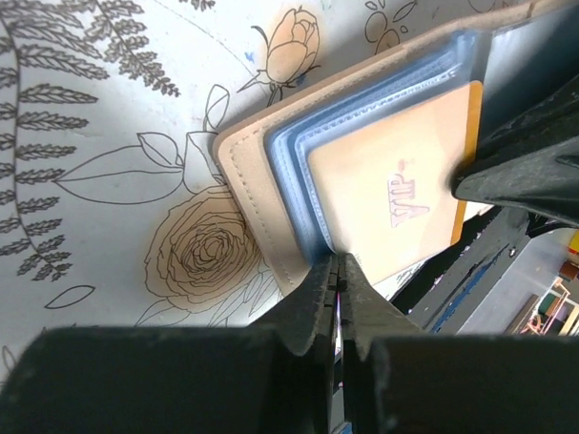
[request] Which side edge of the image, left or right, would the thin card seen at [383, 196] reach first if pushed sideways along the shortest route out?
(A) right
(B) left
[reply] (A)
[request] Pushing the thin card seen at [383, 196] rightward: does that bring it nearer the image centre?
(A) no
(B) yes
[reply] (A)
